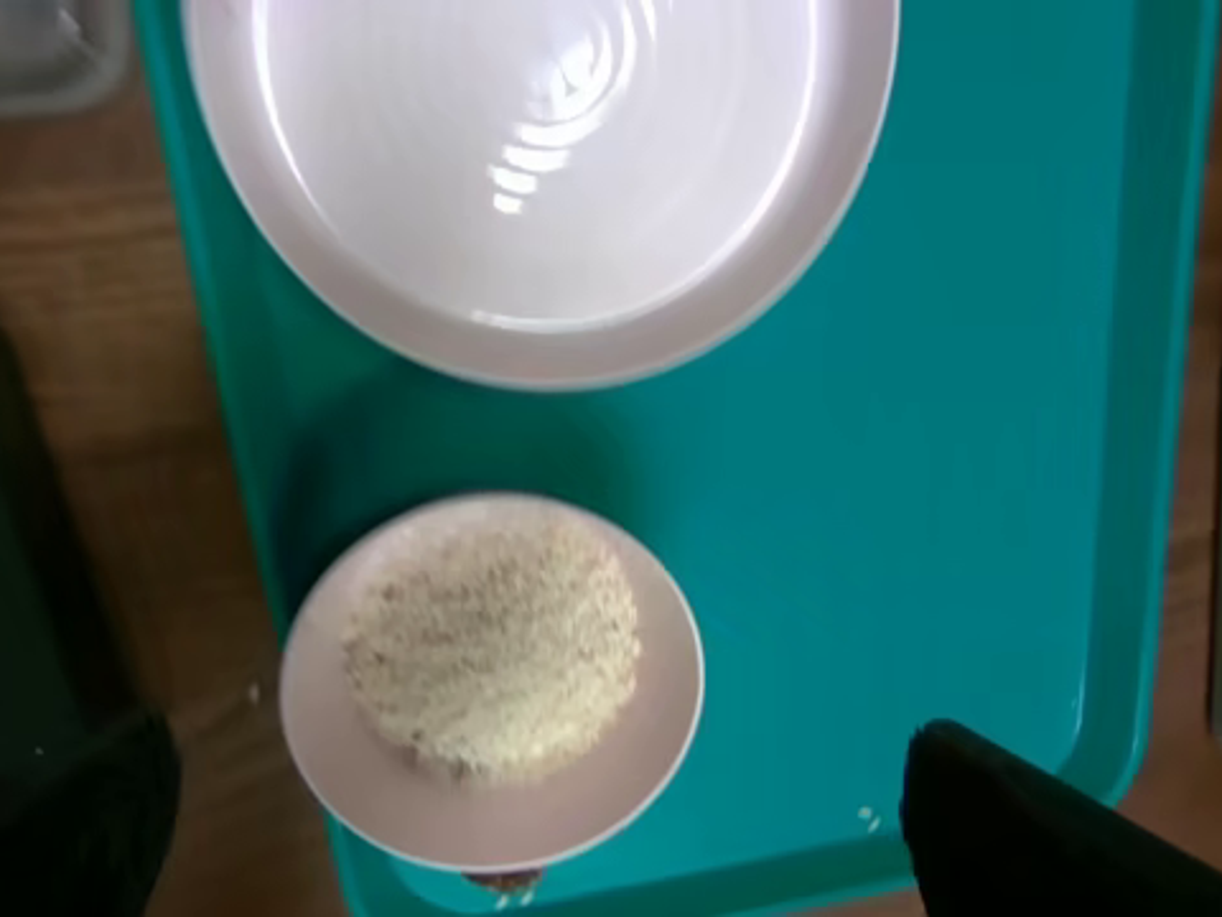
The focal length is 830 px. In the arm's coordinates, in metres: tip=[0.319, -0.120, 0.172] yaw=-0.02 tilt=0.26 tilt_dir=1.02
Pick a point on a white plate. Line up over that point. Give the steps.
White plate: at (546, 177)
Going straight down, the gripper lands at: (471, 440)
Gap right in the image ~ 0.021 m
Gap up in the image ~ 0.079 m
Image right, in the arm's axes = (cos(yaw), sin(yaw)) = (cos(-0.02), sin(-0.02)) = (1.000, -0.020)
Image up, in the arm's axes = (-sin(yaw), cos(yaw)) = (0.020, 1.000)
Move = gap right * image right + gap up * image up = 0.021 * (1.000, -0.020) + 0.079 * (0.020, 1.000) = (0.023, 0.079) m
New position = tip + move = (0.319, -0.120) + (0.023, 0.079) = (0.342, -0.041) m
Length of the move = sqrt(0.023**2 + 0.079**2) = 0.082 m
Lined up already (within 0.02 m)? 0.082 >= 0.02, so no
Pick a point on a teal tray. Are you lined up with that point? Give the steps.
Teal tray: at (884, 475)
Going straight down, the gripper lands at: (471, 440)
Gap right in the image ~ 0.141 m
Gap up in the image ~ -0.014 m
Image right, in the arm's axes = (cos(yaw), sin(yaw)) = (cos(-0.02), sin(-0.02)) = (1.000, -0.020)
Image up, in the arm's axes = (-sin(yaw), cos(yaw)) = (0.020, 1.000)
Move = gap right * image right + gap up * image up = 0.141 * (1.000, -0.020) + (-0.014) * (0.020, 1.000) = (0.141, -0.017) m
New position = tip + move = (0.319, -0.120) + (0.141, -0.017) = (0.460, -0.137) m
Length of the move = sqrt(0.141**2 + (-0.017)**2) = 0.142 m
Lined up (within 0.02 m)? 0.142 >= 0.02, so no
